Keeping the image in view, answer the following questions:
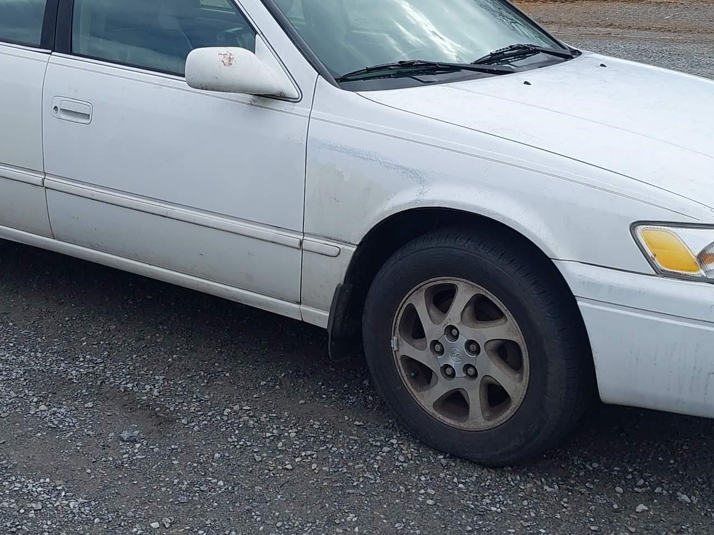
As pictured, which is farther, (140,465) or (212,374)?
(212,374)

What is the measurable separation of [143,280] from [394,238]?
175 centimetres

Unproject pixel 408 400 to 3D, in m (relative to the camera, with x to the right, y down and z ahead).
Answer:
(0.16, 0.40, 3.63)

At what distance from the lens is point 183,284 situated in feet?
13.6

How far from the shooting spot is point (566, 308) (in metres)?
3.31

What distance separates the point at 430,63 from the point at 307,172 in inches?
25.2

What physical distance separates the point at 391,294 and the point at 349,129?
52cm

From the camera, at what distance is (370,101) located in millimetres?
3625

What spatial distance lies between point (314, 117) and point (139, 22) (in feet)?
3.04

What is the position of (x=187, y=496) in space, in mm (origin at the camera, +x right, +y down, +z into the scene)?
(-483, 651, 3390)

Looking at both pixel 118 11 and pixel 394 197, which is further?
pixel 118 11

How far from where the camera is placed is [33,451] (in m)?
3.64

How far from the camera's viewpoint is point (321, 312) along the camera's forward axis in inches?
149

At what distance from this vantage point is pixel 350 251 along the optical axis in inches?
143

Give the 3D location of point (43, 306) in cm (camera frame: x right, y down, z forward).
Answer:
(-129, 16, 485)

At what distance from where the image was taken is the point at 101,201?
4.21 m

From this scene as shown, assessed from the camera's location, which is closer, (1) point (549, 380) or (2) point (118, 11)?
(1) point (549, 380)

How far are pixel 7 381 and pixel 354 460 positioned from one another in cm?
134

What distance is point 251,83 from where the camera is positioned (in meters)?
3.69

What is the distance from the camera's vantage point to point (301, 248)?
3748mm

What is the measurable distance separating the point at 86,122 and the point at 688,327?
88.1 inches
